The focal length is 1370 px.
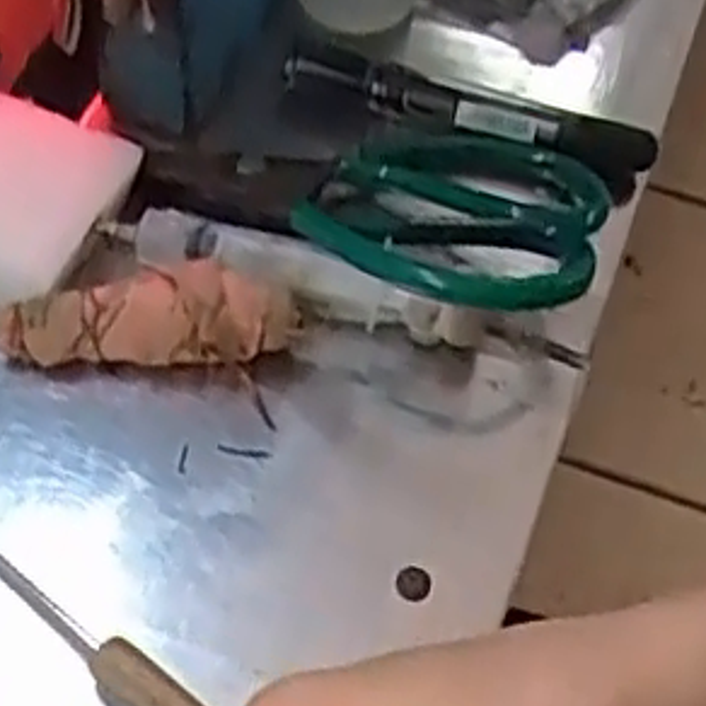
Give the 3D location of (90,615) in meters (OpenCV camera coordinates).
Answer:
(-0.075, 0.075, 0.388)

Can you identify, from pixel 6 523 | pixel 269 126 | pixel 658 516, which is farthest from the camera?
pixel 658 516

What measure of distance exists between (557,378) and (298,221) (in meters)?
0.10

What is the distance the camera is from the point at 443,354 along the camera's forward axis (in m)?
0.45

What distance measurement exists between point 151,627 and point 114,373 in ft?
0.30

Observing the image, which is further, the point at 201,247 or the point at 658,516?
the point at 658,516

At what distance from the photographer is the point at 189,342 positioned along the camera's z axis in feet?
1.42

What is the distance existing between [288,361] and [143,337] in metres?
0.05

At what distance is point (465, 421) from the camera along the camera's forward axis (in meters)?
0.45

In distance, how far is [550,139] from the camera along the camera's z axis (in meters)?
0.50

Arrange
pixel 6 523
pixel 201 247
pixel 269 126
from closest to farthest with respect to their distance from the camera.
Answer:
pixel 6 523
pixel 201 247
pixel 269 126

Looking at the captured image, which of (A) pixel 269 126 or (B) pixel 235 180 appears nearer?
(B) pixel 235 180

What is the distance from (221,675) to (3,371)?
0.12 metres

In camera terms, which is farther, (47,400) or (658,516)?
(658,516)

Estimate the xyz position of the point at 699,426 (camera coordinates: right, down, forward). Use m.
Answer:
(0.360, 0.077, 1.416)

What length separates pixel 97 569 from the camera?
39.6 cm

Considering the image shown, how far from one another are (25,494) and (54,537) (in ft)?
0.06

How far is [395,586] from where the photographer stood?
0.41 m

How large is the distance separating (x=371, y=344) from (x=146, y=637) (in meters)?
0.13

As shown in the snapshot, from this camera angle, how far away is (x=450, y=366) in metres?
0.46

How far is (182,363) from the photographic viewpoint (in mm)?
437

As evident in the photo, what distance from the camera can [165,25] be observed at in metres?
0.46

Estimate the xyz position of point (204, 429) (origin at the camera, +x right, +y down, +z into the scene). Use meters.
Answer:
(-0.047, 0.024, 0.432)
